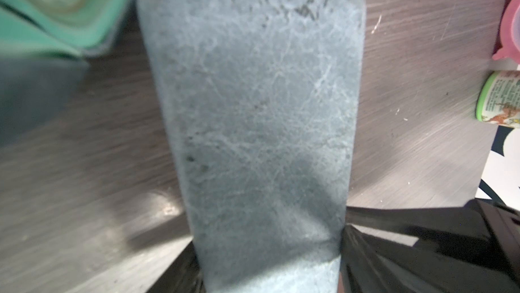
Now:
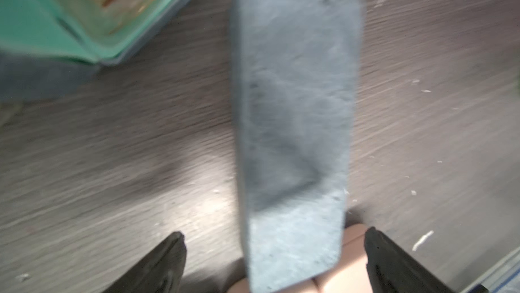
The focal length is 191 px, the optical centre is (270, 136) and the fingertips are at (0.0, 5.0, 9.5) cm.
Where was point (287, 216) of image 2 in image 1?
out of view
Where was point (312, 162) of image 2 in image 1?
[295, 233]
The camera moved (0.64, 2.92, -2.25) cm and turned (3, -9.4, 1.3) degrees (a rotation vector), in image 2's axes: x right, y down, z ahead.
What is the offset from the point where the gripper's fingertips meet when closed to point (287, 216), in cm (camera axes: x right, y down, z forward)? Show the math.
In image 1: out of view, so can't triangulate
Depth ≈ 10.2 cm
Right of the camera ≈ 0.9 cm
Down from the camera ≈ 4.0 cm
Offset = (right, down, depth) - fingertips = (0.9, 4.0, 10.2) - (0.0, 5.0, 9.5) = (0.9, -1.0, 0.7) cm
Between the fingers? maybe
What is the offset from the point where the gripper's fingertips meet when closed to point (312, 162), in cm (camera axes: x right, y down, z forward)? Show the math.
In image 1: (295, 233)
Lens distortion: small
Corrected for the turn = (295, 233) rotated by (-3, 9.4, -1.3) degrees = (332, 249)
Shift in y = 249 - 162 = 87 px
Pixels from centre = 249 - 136 = 113 px
Depth = (focal length * move down - pixels from centre * move ahead) / shift = (191 * 2.92 - 113 * (-2.25)) / 87 = (557.72 - (-254.25)) / 87 = 811.97 / 87 = 9.3 cm
Right of the camera = (x - centre x) * depth / focal length = (312 - 270) * 9.3 / 191 = 2.0 cm
Down from the camera = (y - centre y) * depth / focal length = (162 - 136) * 9.3 / 191 = 1.3 cm
Offset = (right, down, depth) - fingertips = (2.0, 1.3, 9.3) - (0.0, 5.0, 9.5) = (2.0, -3.7, -0.2) cm
Between the fingers? no
